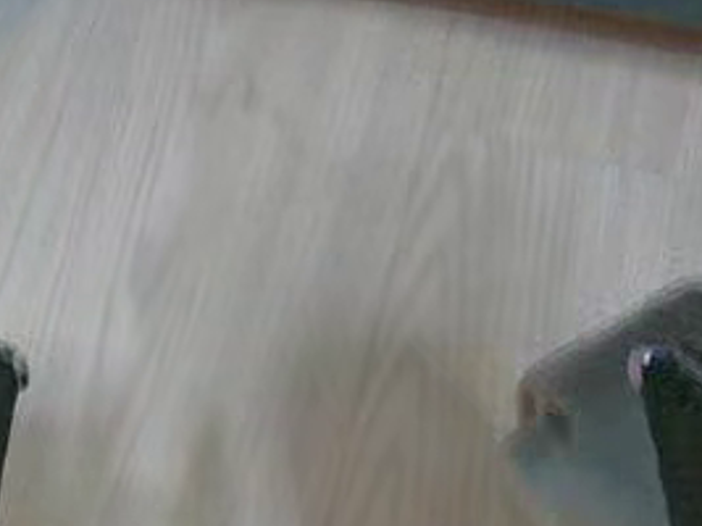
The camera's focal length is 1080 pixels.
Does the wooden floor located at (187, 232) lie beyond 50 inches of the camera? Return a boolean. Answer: false
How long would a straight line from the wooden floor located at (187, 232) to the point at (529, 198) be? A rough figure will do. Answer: 7 inches
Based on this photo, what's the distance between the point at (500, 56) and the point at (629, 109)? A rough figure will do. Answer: 3 inches
